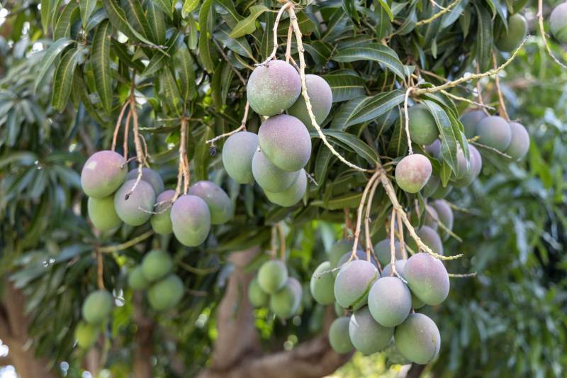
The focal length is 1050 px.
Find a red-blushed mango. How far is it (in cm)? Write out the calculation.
Location: (285, 142)
Edges: (268, 118), (302, 167)
Apparent size = √((302 - 268)² + (167 - 118)²) = 60 px
Physical size ≈ 9.4 cm
Distance from the camera = focal length × physical size / apparent size = 1050 × 9.4 / 60 = 164.5 cm
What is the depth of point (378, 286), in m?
1.739
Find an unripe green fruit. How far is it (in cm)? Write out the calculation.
Location: (273, 87)
Edges: (251, 108), (294, 68)
Apparent size = √((294 - 251)² + (108 - 68)²) = 59 px
Physical size ≈ 9.1 cm
Distance from the camera = focal length × physical size / apparent size = 1050 × 9.1 / 59 = 161.9 cm
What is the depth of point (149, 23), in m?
1.932
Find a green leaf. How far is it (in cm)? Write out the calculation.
Location: (103, 64)
Edges: (100, 23), (107, 113)
Apparent size = √((107 - 100)² + (113 - 23)²) = 90 px
Physical size ≈ 16.8 cm
Distance from the camera = focal length × physical size / apparent size = 1050 × 16.8 / 90 = 196.0 cm
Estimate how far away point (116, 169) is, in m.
1.941
